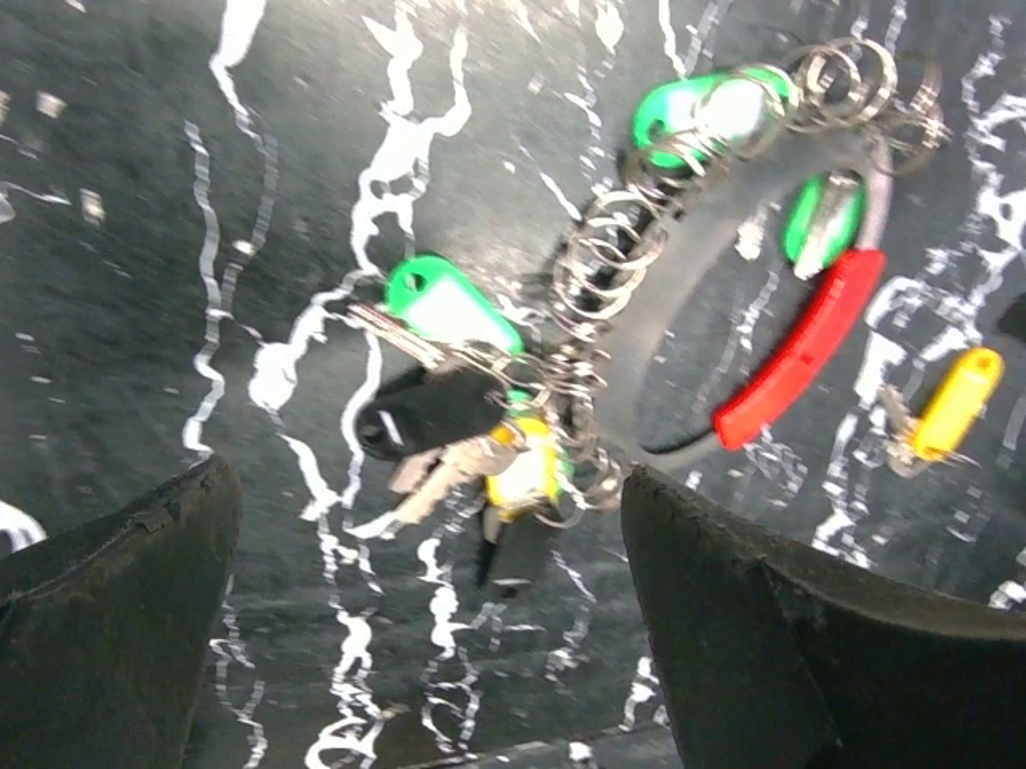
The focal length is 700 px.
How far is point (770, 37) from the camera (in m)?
0.192
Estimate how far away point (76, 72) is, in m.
0.156
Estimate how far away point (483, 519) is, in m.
0.243
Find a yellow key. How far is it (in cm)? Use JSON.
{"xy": [978, 369], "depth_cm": 26.9}
